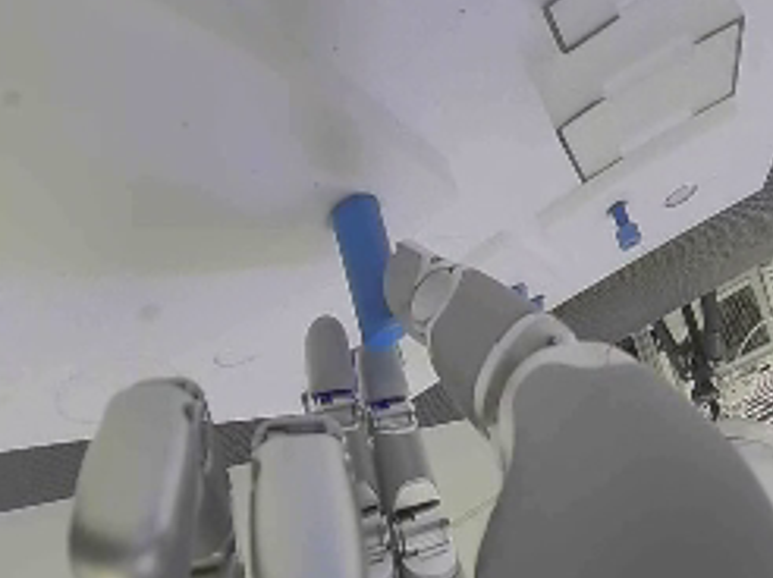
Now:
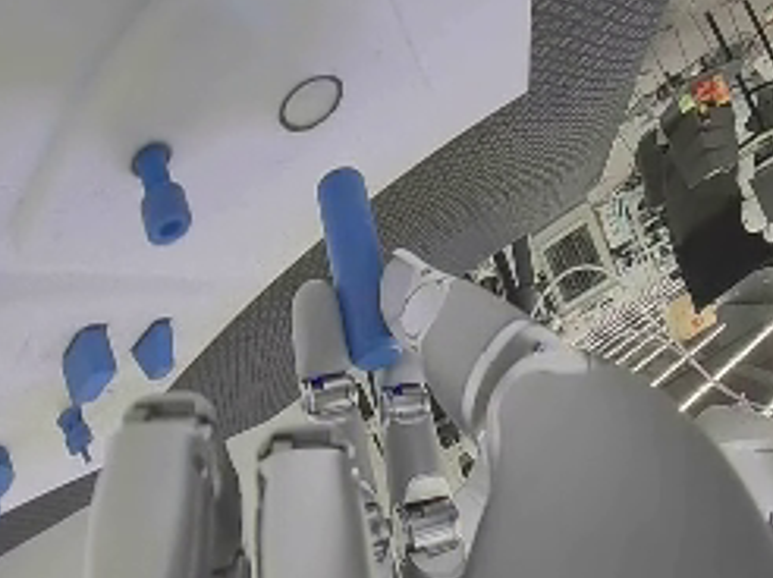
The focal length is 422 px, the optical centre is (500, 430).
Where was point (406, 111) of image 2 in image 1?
[706, 165]
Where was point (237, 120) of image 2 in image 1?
[639, 148]
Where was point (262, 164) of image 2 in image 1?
[628, 181]
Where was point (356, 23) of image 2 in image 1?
[713, 105]
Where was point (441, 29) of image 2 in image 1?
[745, 115]
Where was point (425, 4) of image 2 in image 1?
[745, 99]
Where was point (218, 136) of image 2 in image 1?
[626, 154]
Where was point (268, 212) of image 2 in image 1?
[607, 217]
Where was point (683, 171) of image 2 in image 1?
out of view
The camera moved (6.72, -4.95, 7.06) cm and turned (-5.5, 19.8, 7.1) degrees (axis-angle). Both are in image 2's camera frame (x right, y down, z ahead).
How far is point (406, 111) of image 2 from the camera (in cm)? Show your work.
Same point in image 1: (706, 165)
Lens distortion: too large to triangulate
Estimated depth ≈ 15.6 cm
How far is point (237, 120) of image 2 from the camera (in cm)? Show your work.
Same point in image 1: (639, 148)
Lens distortion: too large to triangulate
Estimated depth ≈ 9.6 cm
